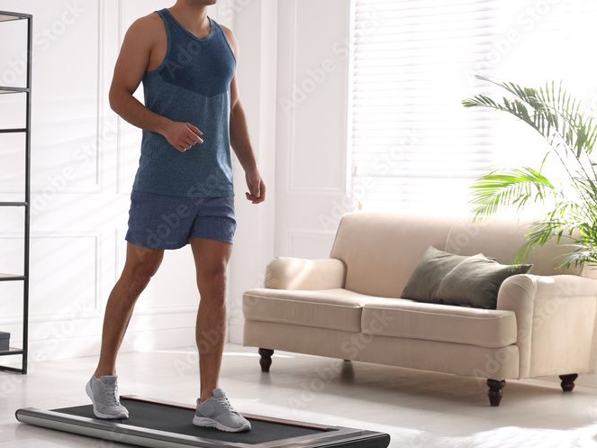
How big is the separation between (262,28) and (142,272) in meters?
3.42

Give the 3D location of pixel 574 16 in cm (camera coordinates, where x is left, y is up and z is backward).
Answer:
(-149, 112, -550)

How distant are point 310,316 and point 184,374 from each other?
77 centimetres

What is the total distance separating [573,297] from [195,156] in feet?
7.40

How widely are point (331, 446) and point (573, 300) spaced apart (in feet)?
6.66

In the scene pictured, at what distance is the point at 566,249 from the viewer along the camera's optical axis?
16.8ft

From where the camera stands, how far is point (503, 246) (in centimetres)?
533

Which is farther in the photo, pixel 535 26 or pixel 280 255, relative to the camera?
pixel 280 255

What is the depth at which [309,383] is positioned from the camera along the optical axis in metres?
5.15

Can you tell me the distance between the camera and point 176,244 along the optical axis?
3561 millimetres

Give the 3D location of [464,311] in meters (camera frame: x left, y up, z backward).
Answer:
(-0.76, -0.40, -4.67)

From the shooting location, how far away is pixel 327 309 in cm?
516

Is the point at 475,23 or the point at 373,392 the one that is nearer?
the point at 373,392

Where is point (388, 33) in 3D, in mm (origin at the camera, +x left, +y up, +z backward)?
(-561, 1184, -6303)

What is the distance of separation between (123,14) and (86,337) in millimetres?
2005

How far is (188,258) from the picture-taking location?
22.1 ft

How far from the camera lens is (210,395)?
3.55 m

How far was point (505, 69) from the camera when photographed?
5.78m

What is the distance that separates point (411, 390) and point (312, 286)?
37.3 inches

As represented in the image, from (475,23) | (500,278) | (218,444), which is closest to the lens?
(218,444)

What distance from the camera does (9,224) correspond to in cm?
570

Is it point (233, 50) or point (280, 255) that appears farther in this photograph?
point (280, 255)

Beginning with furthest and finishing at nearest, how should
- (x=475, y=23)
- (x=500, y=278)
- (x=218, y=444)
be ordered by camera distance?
(x=475, y=23) > (x=500, y=278) > (x=218, y=444)
